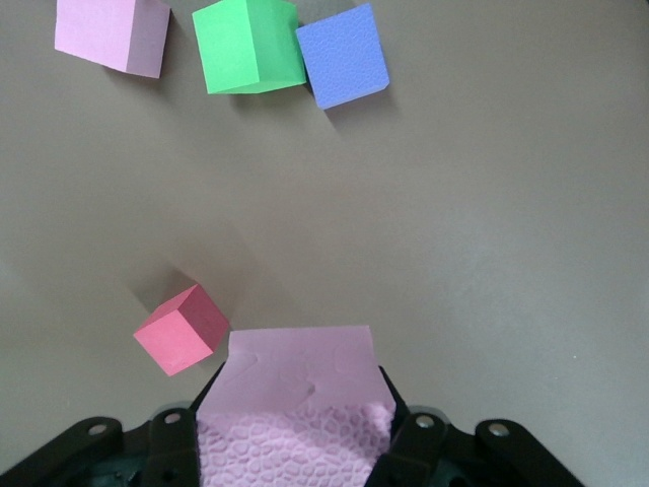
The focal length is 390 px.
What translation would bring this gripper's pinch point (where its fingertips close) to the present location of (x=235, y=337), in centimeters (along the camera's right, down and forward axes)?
(-3.1, -2.2, 1.2)

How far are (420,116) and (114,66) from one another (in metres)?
0.268

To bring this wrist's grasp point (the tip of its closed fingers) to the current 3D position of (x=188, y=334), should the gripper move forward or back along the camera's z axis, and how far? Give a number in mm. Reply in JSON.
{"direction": "forward", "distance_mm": 226}

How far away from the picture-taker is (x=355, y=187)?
396 mm

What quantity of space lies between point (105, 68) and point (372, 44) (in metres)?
0.257

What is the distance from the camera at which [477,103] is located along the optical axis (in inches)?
14.42

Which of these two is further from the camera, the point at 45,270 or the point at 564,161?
the point at 45,270

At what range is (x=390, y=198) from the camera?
39.8cm

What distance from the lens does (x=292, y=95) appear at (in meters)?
0.372

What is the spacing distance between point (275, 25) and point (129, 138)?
0.192 m

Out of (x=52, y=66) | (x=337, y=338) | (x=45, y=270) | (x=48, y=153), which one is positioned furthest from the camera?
(x=45, y=270)

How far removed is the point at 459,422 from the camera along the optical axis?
48.0 cm

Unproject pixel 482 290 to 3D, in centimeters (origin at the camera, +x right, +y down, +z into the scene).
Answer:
(16.7, 4.6, 42.4)

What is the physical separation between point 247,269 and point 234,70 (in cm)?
20.5

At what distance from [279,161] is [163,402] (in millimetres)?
337

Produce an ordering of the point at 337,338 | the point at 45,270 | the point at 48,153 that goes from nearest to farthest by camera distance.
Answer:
the point at 337,338
the point at 48,153
the point at 45,270

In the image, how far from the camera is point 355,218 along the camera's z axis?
0.406 metres

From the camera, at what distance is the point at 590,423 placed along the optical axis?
47.1 cm

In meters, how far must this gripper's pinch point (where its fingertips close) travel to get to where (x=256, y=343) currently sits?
0.030

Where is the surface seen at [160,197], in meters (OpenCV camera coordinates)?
(-0.175, -0.053, 0.410)

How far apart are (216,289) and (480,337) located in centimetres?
30.1

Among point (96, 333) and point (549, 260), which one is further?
point (96, 333)

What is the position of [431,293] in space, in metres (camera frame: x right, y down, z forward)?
(0.113, 0.050, 0.428)

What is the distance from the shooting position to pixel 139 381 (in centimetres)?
48.4

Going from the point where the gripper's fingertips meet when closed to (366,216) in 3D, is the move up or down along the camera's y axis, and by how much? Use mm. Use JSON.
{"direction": "up", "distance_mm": 94}

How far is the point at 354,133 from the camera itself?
38.0cm

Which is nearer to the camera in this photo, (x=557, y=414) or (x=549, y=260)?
(x=549, y=260)
